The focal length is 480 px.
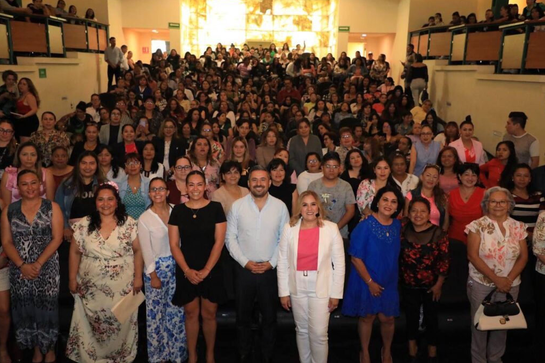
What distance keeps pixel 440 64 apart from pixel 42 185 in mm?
10986

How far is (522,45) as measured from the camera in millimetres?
8260

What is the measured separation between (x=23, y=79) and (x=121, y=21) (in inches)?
502

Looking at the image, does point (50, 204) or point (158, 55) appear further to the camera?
point (158, 55)

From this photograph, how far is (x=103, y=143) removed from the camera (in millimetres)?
6786

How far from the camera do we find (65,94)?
1181cm

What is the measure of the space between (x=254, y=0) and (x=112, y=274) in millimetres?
20790

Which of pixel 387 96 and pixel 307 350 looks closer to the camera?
pixel 307 350

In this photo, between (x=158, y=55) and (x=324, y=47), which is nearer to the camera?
(x=158, y=55)

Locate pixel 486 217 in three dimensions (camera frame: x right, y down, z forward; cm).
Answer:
(176, 29, 392)

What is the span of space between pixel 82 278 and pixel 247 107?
6.05 meters

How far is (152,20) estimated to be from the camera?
756 inches

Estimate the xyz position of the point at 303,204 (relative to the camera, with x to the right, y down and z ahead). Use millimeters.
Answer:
(235, 179, 3654)

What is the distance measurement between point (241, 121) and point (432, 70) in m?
8.13

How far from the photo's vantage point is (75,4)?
16.1m

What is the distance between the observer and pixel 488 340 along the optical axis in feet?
13.4

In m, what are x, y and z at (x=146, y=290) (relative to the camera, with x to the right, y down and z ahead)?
(-1.04, 0.90, 3.91)

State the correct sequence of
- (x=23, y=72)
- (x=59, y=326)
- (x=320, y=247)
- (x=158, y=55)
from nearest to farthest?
1. (x=320, y=247)
2. (x=59, y=326)
3. (x=23, y=72)
4. (x=158, y=55)

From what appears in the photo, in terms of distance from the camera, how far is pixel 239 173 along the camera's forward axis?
4.67 m

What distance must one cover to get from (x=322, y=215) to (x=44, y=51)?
9.28m

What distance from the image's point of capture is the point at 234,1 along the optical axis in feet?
73.5

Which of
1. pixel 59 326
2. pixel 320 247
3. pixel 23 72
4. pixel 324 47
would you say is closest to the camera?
pixel 320 247

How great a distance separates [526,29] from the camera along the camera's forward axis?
8.10m
